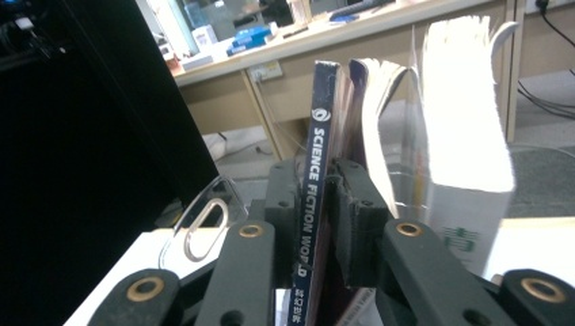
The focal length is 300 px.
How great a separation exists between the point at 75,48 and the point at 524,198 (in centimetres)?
190.7

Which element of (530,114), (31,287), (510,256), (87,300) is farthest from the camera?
(530,114)

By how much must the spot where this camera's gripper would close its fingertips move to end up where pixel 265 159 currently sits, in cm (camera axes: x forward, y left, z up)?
(195.5, 16.4, 3.4)

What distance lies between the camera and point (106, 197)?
1359mm

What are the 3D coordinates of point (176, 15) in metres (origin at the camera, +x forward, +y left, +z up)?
(4.267, 1.608, 2.154)

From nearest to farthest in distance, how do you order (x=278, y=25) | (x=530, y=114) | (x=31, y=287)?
(x=31, y=287) < (x=530, y=114) < (x=278, y=25)

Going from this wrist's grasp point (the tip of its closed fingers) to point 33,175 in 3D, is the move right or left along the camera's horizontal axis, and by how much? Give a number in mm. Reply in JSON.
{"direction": "left", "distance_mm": 967}

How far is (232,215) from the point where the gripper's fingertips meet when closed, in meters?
0.293

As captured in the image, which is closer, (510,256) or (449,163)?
(449,163)

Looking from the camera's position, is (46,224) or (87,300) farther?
(46,224)

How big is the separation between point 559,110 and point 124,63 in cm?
210.6

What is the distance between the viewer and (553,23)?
1085 mm

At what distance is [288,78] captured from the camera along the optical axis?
4.959 ft

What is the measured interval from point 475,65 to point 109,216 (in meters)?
1.571

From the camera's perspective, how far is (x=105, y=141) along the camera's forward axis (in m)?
1.353

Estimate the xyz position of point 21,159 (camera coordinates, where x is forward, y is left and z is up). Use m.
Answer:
(1.069, 0.974, 0.015)

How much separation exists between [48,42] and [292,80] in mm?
1015

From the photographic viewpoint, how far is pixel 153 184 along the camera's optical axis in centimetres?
160.6

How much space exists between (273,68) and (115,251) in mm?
1172

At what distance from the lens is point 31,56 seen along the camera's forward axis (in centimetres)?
108.8

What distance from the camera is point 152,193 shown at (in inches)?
62.83

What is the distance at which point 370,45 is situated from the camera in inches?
51.21

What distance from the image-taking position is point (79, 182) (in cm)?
125.0

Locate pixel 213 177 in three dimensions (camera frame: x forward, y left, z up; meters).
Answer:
(1.556, 0.389, -0.072)

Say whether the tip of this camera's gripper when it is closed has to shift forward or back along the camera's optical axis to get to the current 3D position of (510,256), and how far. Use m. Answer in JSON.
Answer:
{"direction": "forward", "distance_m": 0.201}

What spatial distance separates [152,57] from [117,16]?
189 mm

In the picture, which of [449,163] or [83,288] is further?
[83,288]
